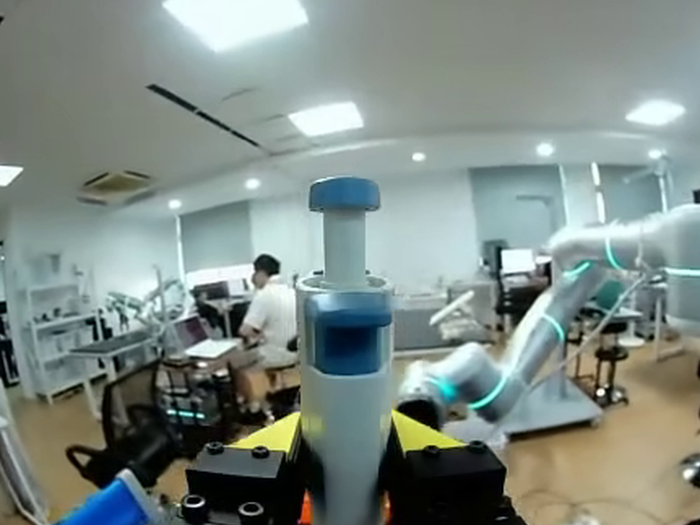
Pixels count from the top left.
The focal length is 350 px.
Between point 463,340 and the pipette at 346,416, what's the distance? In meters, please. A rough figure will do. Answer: approx. 1.94 m
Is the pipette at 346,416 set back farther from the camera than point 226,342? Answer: no
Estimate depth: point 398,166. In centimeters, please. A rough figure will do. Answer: approx. 480 cm
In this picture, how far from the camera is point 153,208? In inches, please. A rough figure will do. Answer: approx. 192 in
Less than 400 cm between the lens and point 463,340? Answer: yes
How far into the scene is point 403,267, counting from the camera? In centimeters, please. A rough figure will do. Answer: approx. 517 cm
